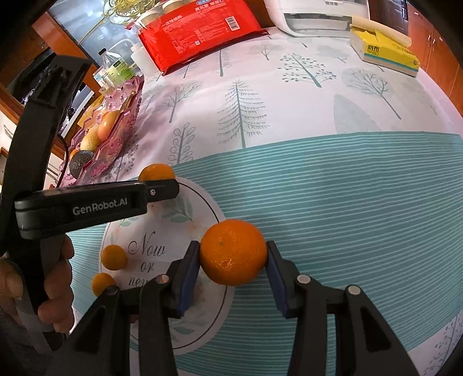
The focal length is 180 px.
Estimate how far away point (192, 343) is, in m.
0.118
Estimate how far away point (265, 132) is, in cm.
17.7
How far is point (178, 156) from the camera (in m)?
0.205
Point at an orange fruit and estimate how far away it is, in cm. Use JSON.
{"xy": [233, 248], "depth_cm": 9.8}
